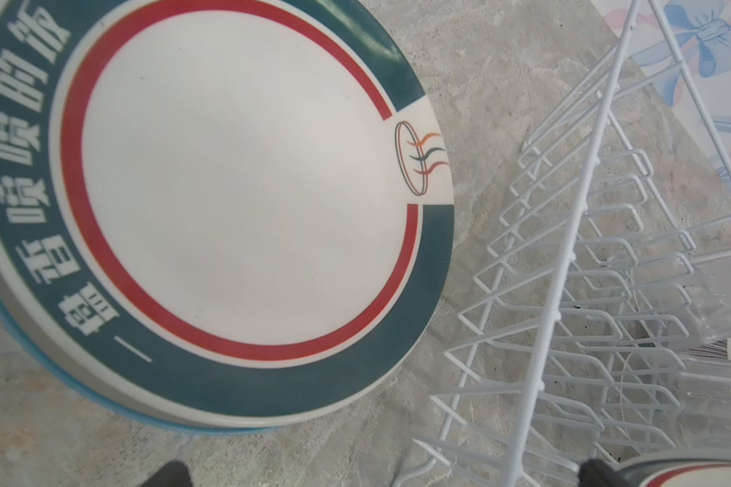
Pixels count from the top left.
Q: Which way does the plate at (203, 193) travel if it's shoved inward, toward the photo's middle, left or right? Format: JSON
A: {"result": "right"}
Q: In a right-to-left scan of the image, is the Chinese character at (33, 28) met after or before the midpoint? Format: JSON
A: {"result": "after"}
